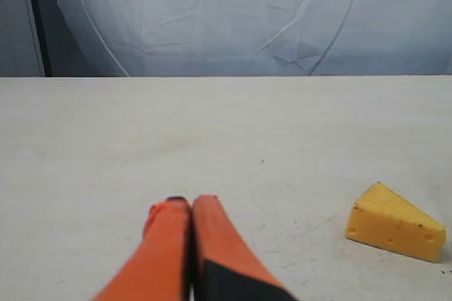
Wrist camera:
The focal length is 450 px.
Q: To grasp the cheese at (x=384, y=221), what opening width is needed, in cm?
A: 4.3 centimetres
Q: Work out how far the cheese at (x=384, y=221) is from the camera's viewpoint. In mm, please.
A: The camera is 360 millimetres from the cheese at (x=384, y=221).
